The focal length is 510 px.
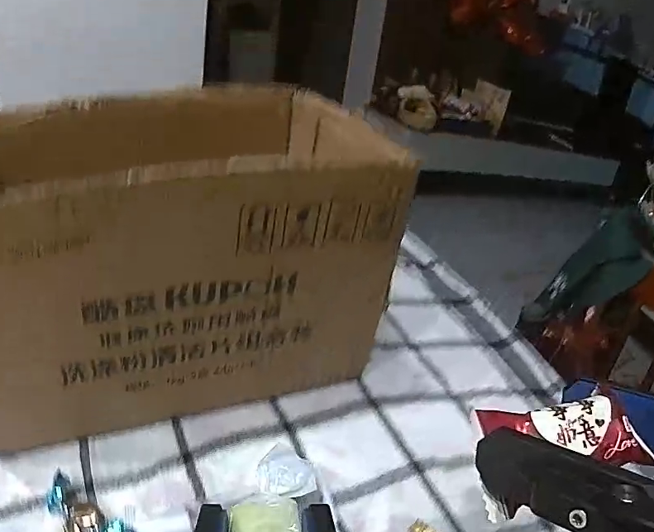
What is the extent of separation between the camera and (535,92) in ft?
9.387

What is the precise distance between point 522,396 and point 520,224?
2456mm

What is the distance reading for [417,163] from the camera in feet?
0.820

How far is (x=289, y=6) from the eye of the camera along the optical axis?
318.0cm

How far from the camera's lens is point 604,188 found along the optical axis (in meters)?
3.259

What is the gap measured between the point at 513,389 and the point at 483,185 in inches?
105.55

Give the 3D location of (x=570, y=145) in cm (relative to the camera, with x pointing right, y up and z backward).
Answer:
(156.6, 85.4, -297.6)

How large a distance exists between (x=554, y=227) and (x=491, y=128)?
2.170 feet

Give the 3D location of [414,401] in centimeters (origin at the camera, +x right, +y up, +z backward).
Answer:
(5.8, -8.7, -32.1)

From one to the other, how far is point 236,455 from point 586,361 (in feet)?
1.407

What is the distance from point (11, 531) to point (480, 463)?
22.2cm

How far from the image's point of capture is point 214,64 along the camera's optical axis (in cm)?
330.0

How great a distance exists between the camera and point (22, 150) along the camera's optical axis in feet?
0.914

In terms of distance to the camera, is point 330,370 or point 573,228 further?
point 573,228

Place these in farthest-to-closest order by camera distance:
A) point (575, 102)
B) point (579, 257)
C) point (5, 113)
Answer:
point (575, 102) > point (579, 257) > point (5, 113)

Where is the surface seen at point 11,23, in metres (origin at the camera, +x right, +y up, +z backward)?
(-0.751, 0.681, -1.017)

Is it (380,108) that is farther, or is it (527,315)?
(380,108)

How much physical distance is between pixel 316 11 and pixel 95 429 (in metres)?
3.171

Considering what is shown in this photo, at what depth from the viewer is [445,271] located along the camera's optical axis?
0.468 metres

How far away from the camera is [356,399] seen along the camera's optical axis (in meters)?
0.314

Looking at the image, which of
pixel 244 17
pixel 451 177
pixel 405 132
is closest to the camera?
pixel 405 132

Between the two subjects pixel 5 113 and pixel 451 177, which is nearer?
pixel 5 113

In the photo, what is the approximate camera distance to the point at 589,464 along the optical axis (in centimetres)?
10.7
